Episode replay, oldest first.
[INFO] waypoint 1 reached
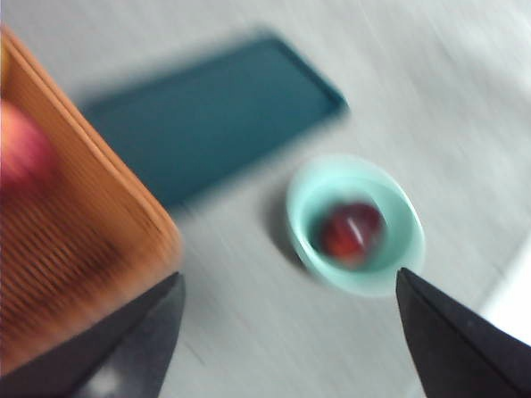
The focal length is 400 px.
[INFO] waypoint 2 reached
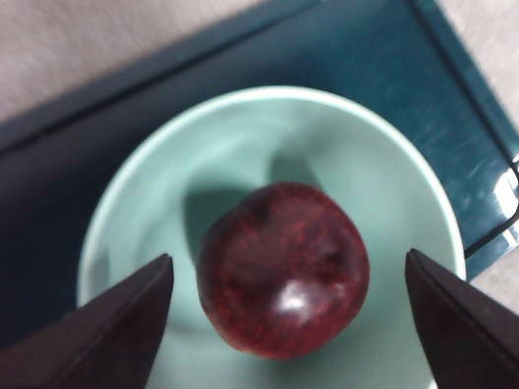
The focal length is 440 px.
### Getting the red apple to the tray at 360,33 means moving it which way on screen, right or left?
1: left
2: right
2

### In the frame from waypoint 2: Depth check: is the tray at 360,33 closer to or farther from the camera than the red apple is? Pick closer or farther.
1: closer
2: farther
2

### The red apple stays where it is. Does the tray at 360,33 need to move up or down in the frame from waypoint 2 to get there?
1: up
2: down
2

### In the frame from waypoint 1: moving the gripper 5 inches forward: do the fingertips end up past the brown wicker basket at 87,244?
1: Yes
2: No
2

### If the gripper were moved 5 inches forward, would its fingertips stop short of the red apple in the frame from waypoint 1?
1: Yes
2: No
1

